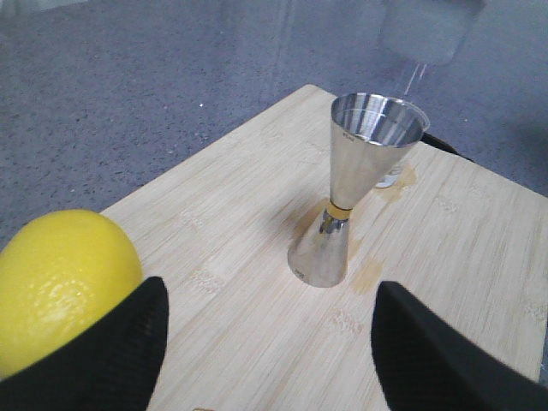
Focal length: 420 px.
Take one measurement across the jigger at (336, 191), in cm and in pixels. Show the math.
True size ≈ 12.3 cm
Endpoints: (293, 271), (389, 97)
Size in the image = √((389 − 293)² + (271 − 97)²) = 199 px
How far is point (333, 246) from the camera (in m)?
0.26
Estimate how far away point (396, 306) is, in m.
0.10
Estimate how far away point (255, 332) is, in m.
0.24
